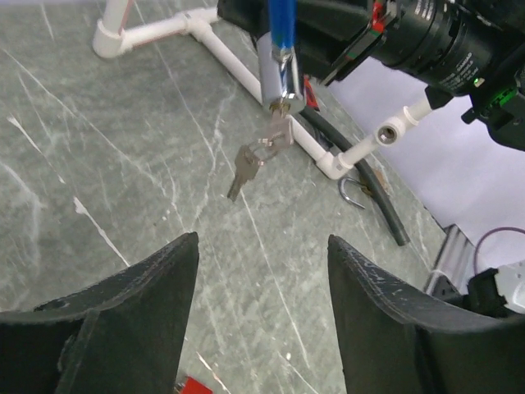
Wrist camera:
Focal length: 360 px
- Going 2 in along the direction the fingers point: short of the small silver key seen at (275, 135) still? (Y/N)
- Y
